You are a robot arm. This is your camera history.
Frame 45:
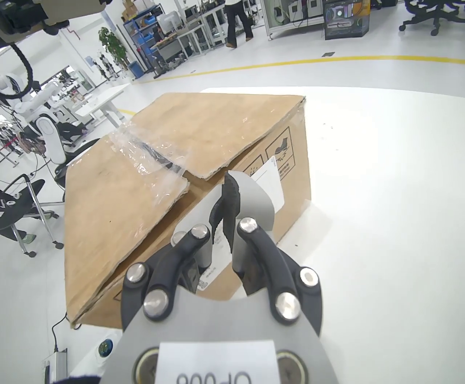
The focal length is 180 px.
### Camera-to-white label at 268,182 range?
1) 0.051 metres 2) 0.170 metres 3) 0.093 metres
2

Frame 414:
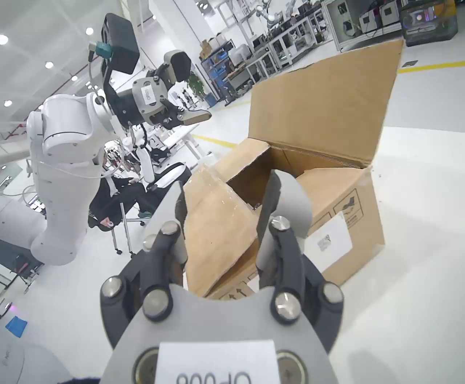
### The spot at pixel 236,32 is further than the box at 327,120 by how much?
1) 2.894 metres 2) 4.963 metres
2

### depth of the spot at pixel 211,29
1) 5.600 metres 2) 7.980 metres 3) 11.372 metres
1

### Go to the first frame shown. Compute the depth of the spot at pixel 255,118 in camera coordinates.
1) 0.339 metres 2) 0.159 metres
2

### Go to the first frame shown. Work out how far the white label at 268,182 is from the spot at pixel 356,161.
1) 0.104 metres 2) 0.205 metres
2

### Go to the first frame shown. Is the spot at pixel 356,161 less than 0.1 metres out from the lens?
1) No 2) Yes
1

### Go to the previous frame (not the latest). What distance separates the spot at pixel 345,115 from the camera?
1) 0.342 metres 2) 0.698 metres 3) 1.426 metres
1

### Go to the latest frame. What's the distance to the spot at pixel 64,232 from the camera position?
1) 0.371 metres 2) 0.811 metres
1

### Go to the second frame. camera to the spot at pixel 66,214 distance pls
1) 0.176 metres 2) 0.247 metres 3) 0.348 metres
3

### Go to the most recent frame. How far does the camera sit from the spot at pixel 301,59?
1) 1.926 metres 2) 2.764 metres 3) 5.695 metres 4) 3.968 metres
4

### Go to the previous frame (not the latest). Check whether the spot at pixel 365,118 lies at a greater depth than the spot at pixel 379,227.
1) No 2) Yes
2

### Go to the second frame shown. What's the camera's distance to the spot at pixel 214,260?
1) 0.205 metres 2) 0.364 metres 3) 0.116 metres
1

